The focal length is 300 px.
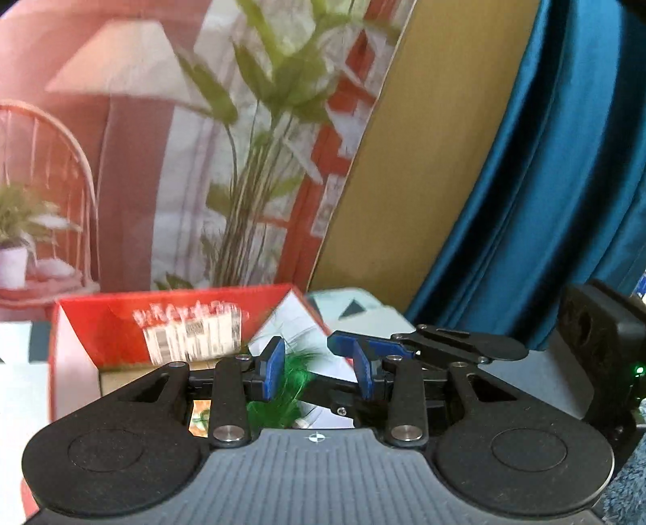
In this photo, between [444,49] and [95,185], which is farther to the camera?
[444,49]

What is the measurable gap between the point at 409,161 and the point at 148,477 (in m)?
0.659

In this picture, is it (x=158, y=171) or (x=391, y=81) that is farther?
(x=391, y=81)

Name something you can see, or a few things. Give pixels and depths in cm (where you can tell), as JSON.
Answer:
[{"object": "open red strawberry box", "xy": [120, 323], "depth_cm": 27.2}, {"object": "blue curtain", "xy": [544, 202], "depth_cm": 42.6}, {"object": "tassel", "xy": [282, 393]}]

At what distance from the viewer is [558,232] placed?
1.332ft

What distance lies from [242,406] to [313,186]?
0.555m

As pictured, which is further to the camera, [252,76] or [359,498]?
[252,76]

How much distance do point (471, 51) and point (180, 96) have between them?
0.598 metres

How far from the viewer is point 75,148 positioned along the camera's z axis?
1.010 ft

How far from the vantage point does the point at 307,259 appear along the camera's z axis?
2.249 feet

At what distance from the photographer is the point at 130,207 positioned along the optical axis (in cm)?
41.7

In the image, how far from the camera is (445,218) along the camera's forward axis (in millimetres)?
647

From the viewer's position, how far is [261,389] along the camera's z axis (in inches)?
3.61

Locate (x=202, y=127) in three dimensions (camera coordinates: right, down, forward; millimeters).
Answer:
(-183, -224, 413)

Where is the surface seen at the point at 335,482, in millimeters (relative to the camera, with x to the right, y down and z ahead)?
(3, 39, 45)

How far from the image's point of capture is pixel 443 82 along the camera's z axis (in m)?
0.508

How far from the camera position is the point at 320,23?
1.273 ft

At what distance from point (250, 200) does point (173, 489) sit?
53.2 cm
